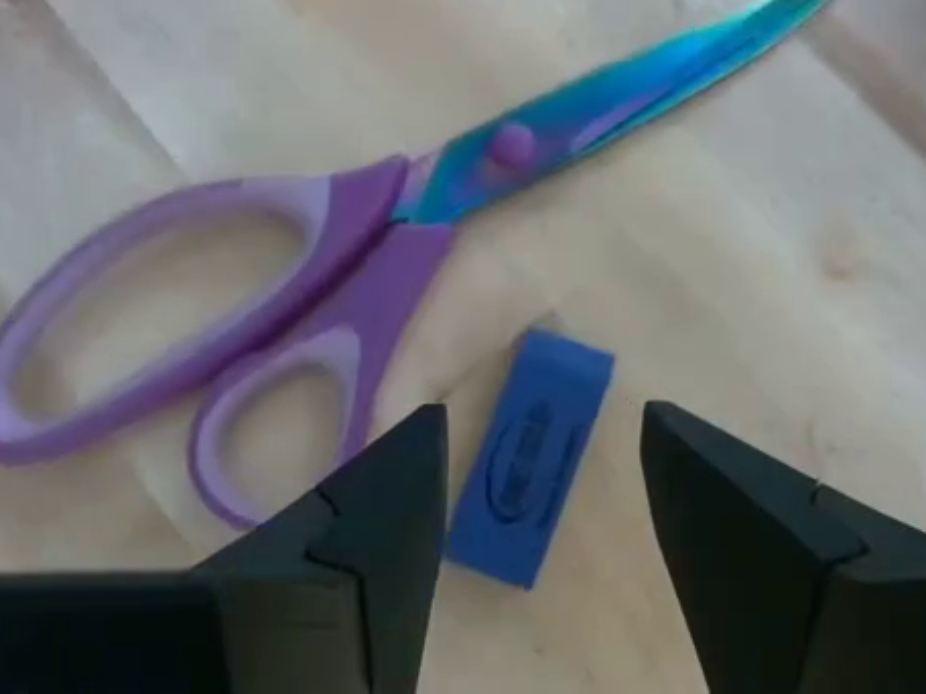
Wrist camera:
**Question:** A robot computes the horizontal offset from the small blue-purple block at column 531, row 469 to the purple-handled scissors at column 317, row 289 in image pixels, with x increasing rightward. Is that offset positive or negative?
**Answer:** Negative.

**Question:** Rotating the picture 90 degrees counterclockwise, which would sit farther right, the purple-handled scissors at column 317, row 289 or the small blue-purple block at column 531, row 469?
**Answer:** The small blue-purple block.

